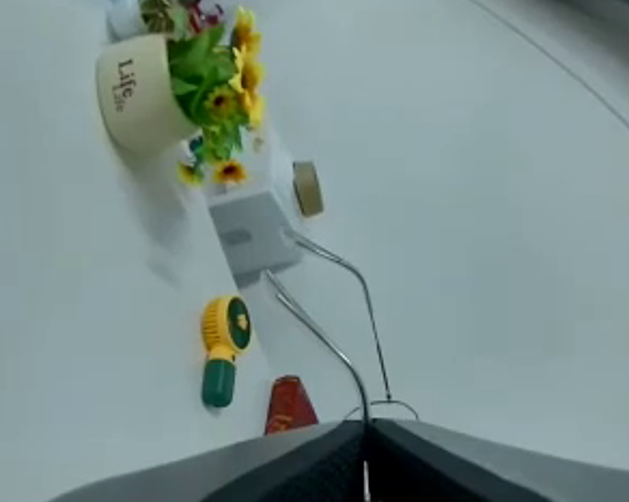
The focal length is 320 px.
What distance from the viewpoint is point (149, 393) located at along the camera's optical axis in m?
0.287

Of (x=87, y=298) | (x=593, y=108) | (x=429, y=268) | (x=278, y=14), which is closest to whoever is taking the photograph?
(x=87, y=298)

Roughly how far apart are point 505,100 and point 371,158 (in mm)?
660

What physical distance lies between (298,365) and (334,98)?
1122 mm

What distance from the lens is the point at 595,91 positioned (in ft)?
3.497

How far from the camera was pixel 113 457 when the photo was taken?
0.703 feet

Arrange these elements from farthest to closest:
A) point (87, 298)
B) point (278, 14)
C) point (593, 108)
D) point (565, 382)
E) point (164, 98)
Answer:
1. point (278, 14)
2. point (593, 108)
3. point (565, 382)
4. point (164, 98)
5. point (87, 298)

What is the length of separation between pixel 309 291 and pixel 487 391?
20.42 inches

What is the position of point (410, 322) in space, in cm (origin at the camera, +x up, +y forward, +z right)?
(-17.9, 77.2, 23.5)

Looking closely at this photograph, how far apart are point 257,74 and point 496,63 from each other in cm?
150.6

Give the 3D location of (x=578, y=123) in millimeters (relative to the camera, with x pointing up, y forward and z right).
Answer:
(518, 983, 1027)

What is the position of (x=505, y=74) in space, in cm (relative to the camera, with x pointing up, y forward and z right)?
(83.6, 123.4, 85.8)

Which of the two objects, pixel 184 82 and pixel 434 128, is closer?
pixel 184 82

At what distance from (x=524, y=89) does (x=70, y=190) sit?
1580mm

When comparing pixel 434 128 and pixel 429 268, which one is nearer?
pixel 429 268

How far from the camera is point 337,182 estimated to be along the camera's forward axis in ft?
3.535

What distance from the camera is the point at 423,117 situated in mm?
1166

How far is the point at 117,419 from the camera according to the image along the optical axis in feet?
0.775

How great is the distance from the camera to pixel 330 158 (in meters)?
1.147

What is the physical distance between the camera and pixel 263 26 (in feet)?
6.769

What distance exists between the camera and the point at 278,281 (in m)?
0.930

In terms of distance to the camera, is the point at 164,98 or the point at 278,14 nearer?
the point at 164,98
